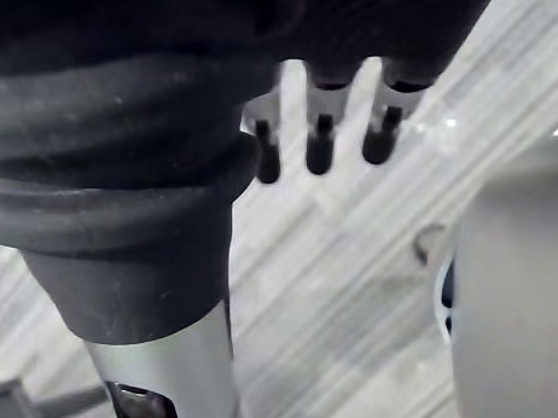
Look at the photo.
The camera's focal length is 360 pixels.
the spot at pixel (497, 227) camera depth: 0.092 m.
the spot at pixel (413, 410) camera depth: 0.505 m.
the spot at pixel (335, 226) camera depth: 0.583 m.
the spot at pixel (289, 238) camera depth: 0.605 m.
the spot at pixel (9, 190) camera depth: 0.053 m.
